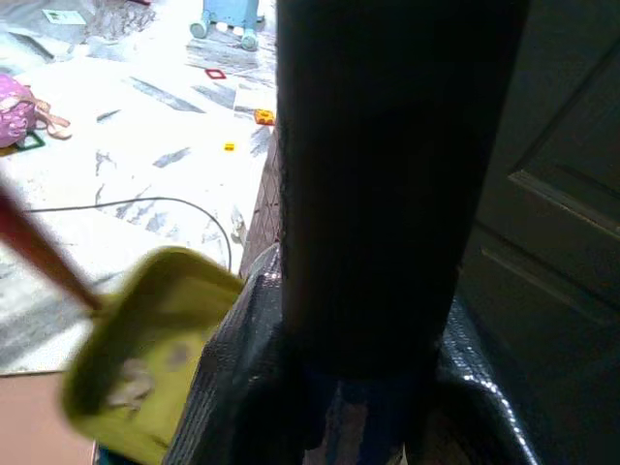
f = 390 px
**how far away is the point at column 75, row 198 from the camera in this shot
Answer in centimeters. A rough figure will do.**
104 centimeters, roughly.

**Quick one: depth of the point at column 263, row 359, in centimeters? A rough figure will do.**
Approximately 6 centimeters.

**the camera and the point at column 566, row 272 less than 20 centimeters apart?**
Nope

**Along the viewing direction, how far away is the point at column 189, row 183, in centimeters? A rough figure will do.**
Roughly 119 centimeters from the viewpoint.

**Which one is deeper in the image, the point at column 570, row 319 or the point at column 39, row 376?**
The more distant is the point at column 39, row 376.

